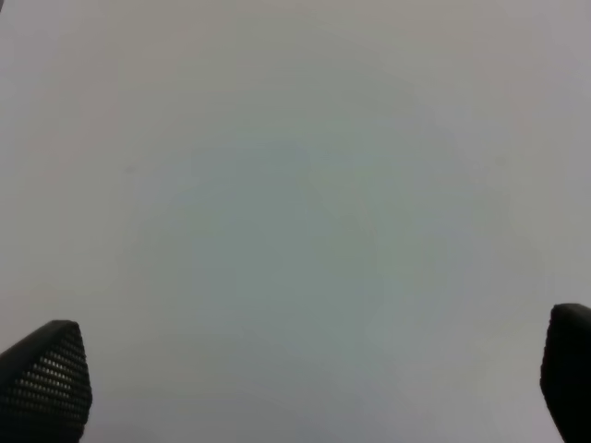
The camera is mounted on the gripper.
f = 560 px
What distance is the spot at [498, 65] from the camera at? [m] 0.499 m
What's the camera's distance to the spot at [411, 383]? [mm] 354 mm
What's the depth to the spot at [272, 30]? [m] 0.529 m
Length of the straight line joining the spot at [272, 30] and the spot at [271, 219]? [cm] 20.7 cm
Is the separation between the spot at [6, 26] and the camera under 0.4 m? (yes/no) no
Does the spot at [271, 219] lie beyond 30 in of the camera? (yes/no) no
